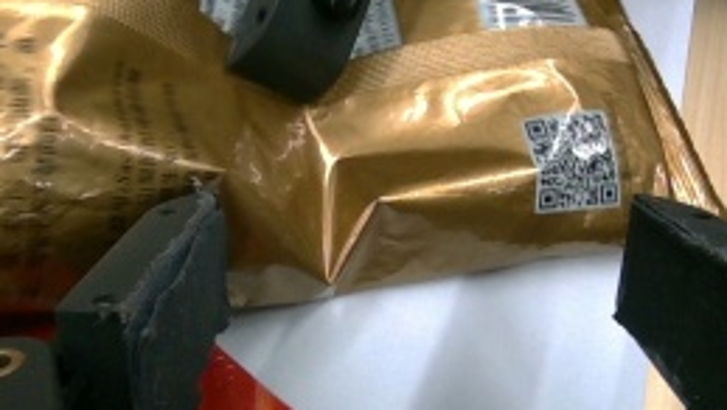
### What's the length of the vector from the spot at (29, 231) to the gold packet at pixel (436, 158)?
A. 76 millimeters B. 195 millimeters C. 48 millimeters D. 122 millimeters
A

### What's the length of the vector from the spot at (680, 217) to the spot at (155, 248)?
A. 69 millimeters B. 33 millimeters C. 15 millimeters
A

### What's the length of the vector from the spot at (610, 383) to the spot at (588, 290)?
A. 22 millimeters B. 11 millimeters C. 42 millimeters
A

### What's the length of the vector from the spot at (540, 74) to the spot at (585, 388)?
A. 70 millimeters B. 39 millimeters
A

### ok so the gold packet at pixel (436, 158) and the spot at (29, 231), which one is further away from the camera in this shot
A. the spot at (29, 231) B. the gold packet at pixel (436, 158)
B

